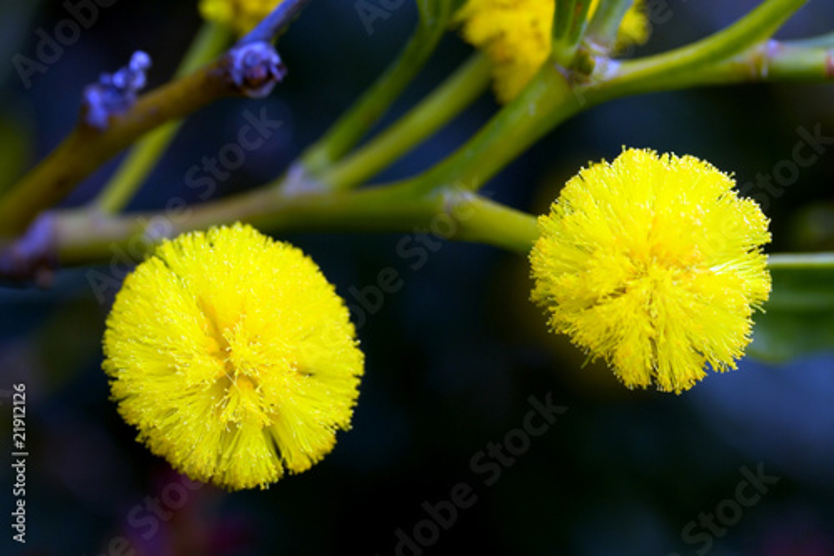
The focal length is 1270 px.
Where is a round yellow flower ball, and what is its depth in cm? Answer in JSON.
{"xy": [234, 358], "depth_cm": 6.3}
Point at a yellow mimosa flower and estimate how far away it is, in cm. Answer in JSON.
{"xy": [653, 267], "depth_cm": 6.1}
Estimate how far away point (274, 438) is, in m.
0.064
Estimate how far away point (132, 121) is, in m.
0.069
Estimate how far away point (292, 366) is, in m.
0.064
